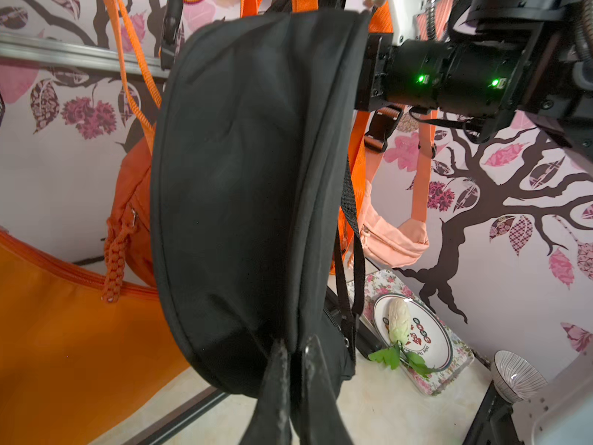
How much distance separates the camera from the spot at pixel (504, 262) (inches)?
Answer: approximately 26 inches
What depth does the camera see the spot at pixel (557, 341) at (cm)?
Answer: approximately 61 centimetres
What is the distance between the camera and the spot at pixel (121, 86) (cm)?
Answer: approximately 48 centimetres
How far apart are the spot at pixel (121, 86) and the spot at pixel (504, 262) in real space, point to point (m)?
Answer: approximately 0.97 metres
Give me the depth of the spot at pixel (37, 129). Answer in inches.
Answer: approximately 17 inches
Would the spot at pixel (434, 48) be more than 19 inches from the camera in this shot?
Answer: no
